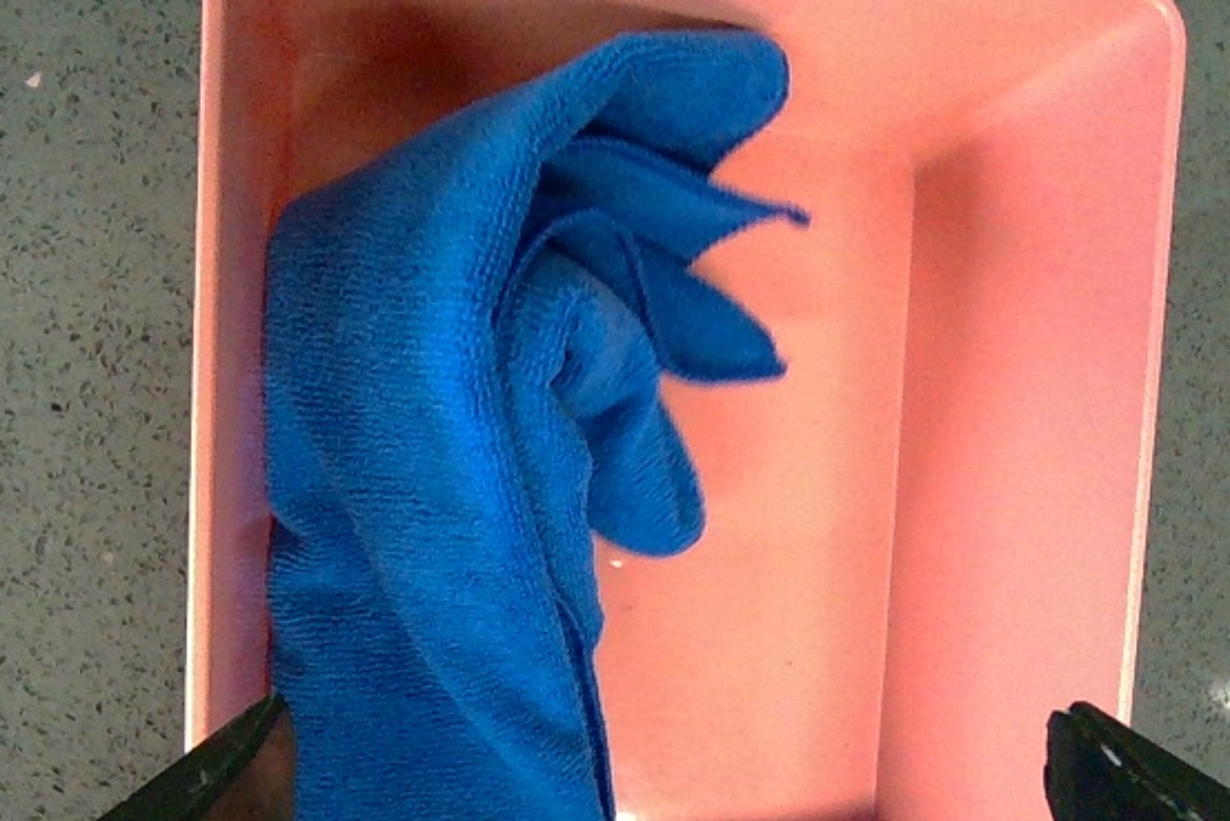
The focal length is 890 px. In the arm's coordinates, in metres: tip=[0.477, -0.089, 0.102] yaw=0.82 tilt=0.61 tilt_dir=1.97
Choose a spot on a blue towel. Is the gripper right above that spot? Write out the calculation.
Blue towel: at (430, 541)
Where the gripper would land: (468, 626)
Error right in the image ~ -0.011 m
Error up in the image ~ 0.022 m
Image right, in the arm's axes = (cos(yaw), sin(yaw)) = (cos(0.82), sin(0.82)) = (0.682, 0.731)
Image up, in the arm's axes = (-sin(yaw), cos(yaw)) = (-0.731, 0.682)
Move = error right * image right + error up * image up = -0.011 * (0.682, 0.731) + 0.022 * (-0.731, 0.682) = (-0.024, 0.007) m
Target = tip + move = (0.477, -0.089) + (-0.024, 0.007) = (0.453, -0.082) m
Length of the move = sqrt((-0.024)**2 + 0.007**2) = 0.025 m
Lined up (within 0.02 m)? 0.025 >= 0.02, so no
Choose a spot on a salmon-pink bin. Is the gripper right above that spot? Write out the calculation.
Salmon-pink bin: at (1006, 428)
Where the gripper would land: (468, 626)
Error right in the image ~ 0.177 m
Error up in the image ~ 0.061 m
Image right, in the arm's axes = (cos(yaw), sin(yaw)) = (cos(0.82), sin(0.82)) = (0.682, 0.731)
Image up, in the arm's axes = (-sin(yaw), cos(yaw)) = (-0.731, 0.682)
Move = error right * image right + error up * image up = 0.177 * (0.682, 0.731) + 0.061 * (-0.731, 0.682) = (0.076, 0.171) m
Target = tip + move = (0.477, -0.089) + (0.076, 0.171) = (0.553, 0.082) m
Length of the move = sqrt(0.076**2 + 0.171**2) = 0.187 m
Lined up (within 0.02 m)? 0.187 >= 0.02, so no
